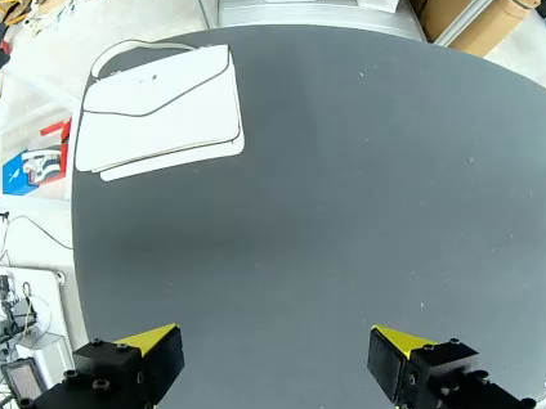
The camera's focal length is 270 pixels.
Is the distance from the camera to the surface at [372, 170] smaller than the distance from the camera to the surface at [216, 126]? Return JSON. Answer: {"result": false}
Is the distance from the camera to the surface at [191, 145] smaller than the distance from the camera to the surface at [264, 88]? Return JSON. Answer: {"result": true}
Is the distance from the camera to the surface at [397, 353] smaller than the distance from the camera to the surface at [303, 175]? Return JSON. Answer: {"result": true}
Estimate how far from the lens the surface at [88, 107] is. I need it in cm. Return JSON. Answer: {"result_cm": 27.1}
